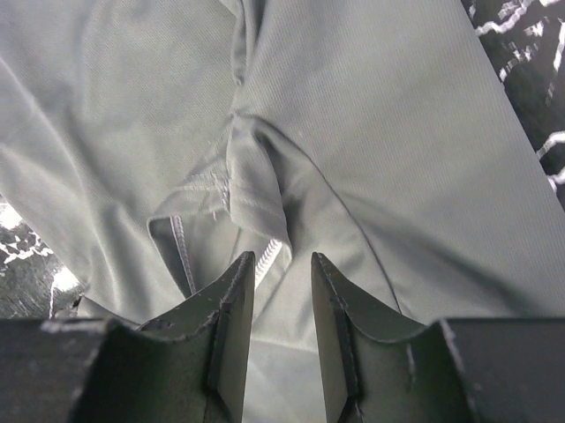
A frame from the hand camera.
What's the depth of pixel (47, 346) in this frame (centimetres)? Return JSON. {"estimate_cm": 3.2}
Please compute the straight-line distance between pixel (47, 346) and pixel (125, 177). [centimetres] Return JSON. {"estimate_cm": 21.4}
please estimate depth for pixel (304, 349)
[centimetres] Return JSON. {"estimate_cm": 23.0}
